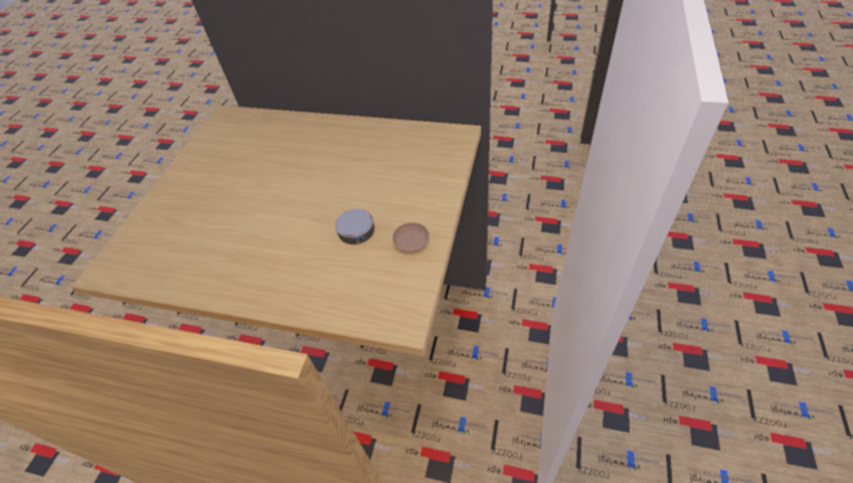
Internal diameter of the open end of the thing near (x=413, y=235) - 3 in
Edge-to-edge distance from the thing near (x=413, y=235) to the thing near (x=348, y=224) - 2 in
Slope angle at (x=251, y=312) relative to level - 1°
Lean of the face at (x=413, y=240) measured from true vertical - 90°
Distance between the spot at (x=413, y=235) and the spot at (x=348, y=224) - 6 in
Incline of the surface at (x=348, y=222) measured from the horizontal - 0°
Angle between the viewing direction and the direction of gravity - 40°
